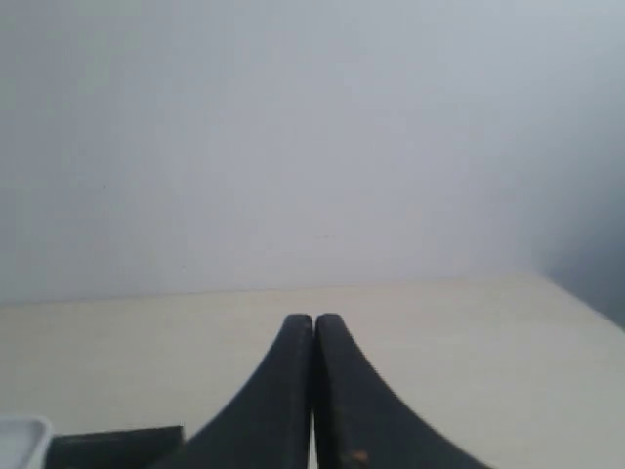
Prompt: Could you work out the full three-part move from my fingertips to the dark block at [112, 447] (centimetres)? Digits only. Positive means right and up and forward.
Response: (-14.1, -20.2, +16.8)

